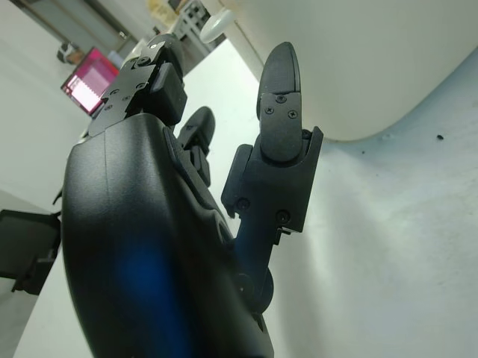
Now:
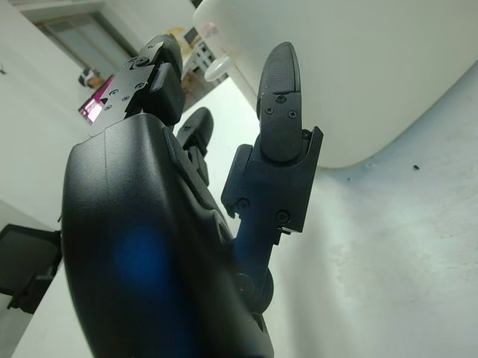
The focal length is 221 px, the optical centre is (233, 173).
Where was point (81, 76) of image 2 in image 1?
[60, 51]
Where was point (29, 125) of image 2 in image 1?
[12, 107]
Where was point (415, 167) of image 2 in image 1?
[439, 137]
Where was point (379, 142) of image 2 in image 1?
[398, 109]
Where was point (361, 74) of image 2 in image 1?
[385, 27]
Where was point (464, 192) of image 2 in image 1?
out of view
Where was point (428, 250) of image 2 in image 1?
[455, 228]
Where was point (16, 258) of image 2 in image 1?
[14, 243]
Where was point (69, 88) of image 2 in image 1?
[49, 65]
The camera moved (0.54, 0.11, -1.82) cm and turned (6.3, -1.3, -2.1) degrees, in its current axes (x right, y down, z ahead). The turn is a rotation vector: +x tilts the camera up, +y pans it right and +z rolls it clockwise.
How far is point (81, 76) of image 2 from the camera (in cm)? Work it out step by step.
Same point in image 1: (60, 51)
Lens distortion: small
Without the rotation = (60, 51) rotated by (-6.3, 1.3, 2.1) degrees = (81, 77)
Shift in y = 77 - 76 = 1 px, too small to triangulate
Depth ≈ 268.6 cm
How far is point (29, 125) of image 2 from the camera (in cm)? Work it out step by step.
Same point in image 1: (12, 107)
Lens distortion: too large to triangulate
Depth ≈ 202.2 cm
